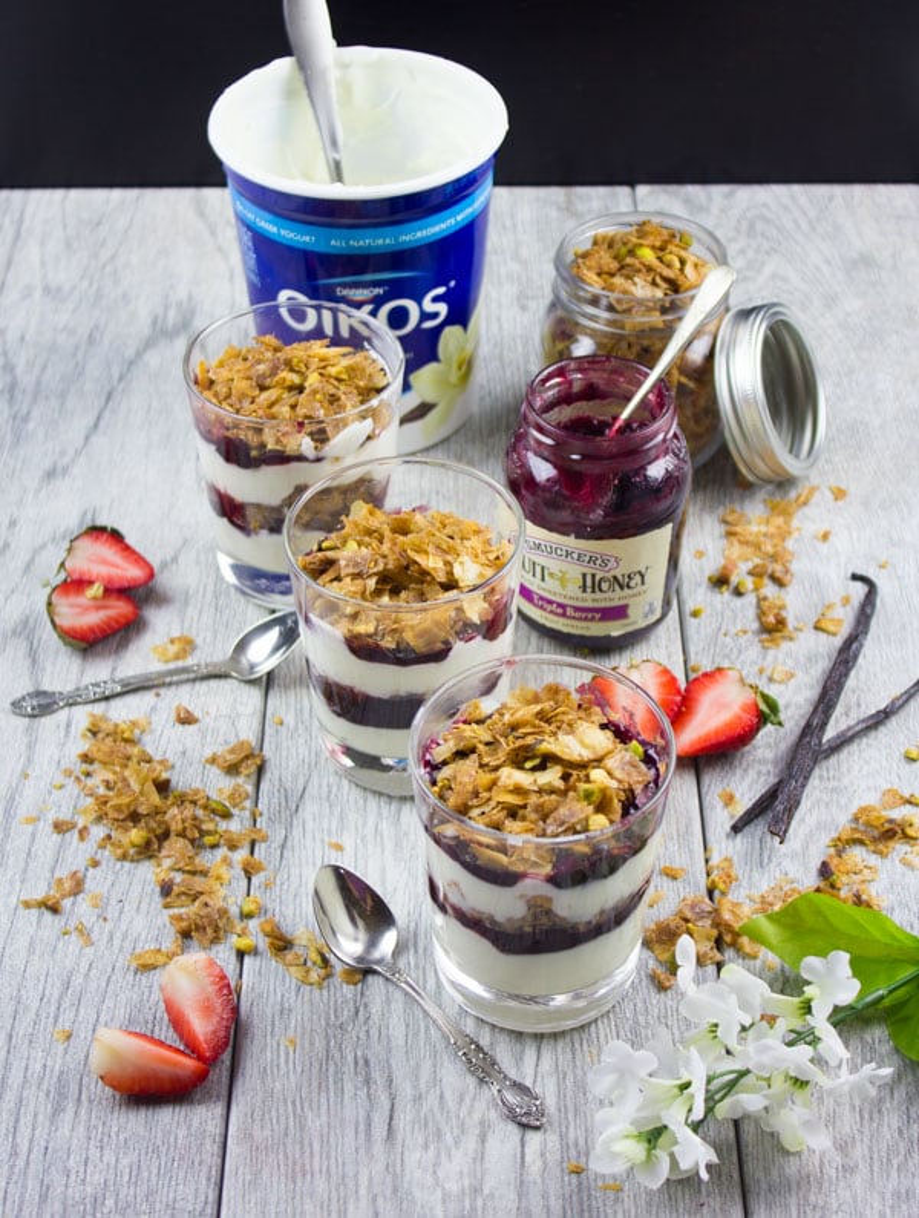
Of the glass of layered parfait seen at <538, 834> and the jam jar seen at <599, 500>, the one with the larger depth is the jam jar.
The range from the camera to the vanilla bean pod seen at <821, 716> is 32 inches.
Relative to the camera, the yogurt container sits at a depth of 34 inches.
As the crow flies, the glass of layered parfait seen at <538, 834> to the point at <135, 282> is 17 inches.
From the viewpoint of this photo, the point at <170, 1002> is 29 inches away.
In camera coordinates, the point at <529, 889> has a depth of 27 inches.
